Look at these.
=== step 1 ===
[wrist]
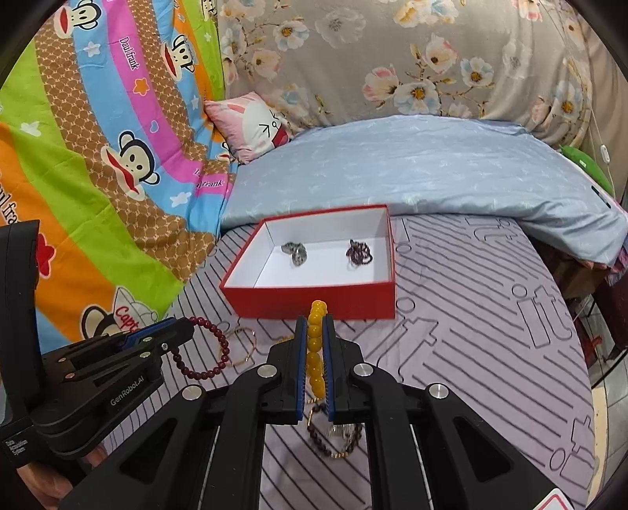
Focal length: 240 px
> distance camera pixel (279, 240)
0.470 m
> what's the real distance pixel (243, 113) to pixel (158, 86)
0.421 m
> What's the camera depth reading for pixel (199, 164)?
0.686 m
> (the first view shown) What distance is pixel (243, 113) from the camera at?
0.870 m
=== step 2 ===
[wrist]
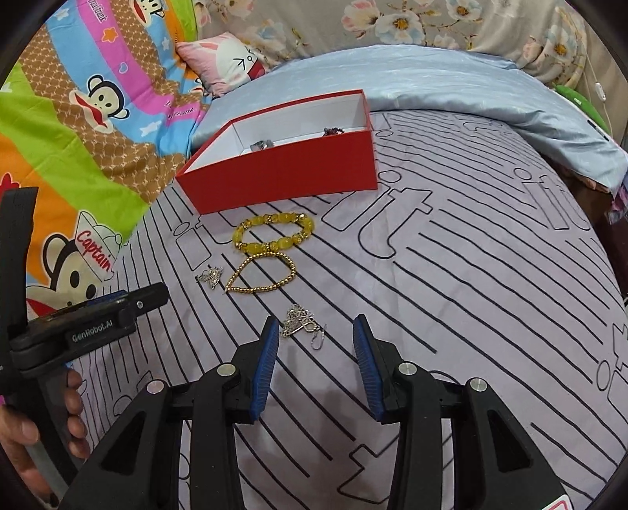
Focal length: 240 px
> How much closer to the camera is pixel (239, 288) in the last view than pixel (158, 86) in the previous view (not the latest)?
0.309 m
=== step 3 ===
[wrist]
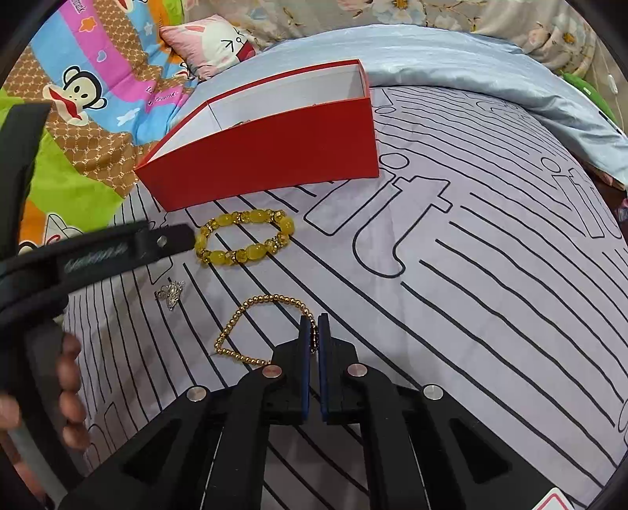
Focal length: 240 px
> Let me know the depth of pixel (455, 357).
0.099 m
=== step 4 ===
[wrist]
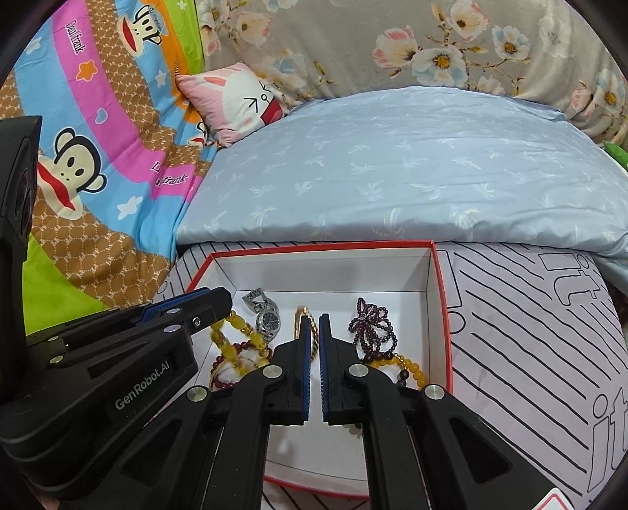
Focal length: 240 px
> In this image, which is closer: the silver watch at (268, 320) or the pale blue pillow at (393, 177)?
The silver watch
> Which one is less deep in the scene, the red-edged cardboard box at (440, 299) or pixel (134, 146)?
The red-edged cardboard box at (440, 299)
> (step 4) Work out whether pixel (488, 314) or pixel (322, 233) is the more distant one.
Pixel (322, 233)
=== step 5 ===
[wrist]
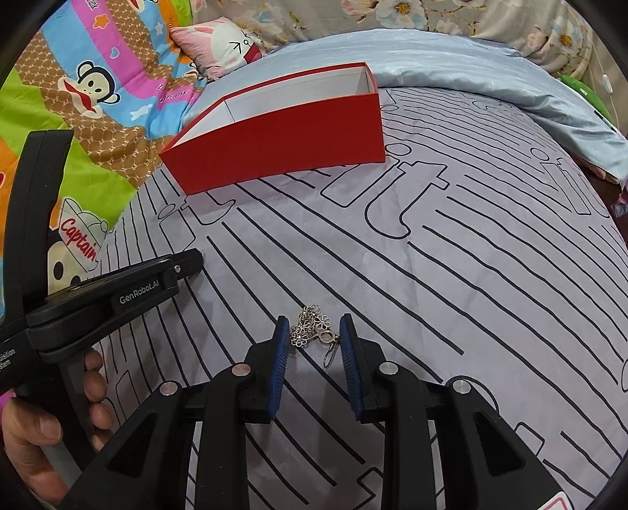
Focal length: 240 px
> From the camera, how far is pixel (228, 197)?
0.226 m
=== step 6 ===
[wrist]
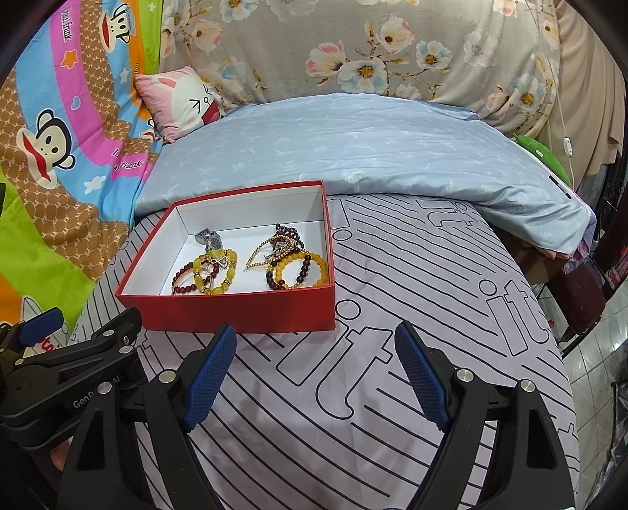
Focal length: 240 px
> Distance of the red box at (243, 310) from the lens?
0.198 m
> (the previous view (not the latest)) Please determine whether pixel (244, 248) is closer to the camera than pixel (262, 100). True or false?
True
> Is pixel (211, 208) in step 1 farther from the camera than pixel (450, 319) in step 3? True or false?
True
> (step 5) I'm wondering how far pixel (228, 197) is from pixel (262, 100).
0.201 m
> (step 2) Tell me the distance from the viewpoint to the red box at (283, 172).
0.229 m
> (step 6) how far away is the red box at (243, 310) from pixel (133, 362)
0.122 m
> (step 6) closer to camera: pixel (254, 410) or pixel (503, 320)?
Pixel (254, 410)
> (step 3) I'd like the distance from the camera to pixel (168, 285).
0.170 m
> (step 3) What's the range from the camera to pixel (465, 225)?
0.135 m
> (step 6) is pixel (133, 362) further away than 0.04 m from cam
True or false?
True
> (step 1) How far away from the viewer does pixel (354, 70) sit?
0.831 m
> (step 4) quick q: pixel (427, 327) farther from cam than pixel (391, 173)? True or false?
False
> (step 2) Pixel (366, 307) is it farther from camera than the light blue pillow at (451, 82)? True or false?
False
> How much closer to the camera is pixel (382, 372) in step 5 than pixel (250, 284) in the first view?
0.315 m
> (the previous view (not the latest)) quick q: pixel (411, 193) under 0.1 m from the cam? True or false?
False
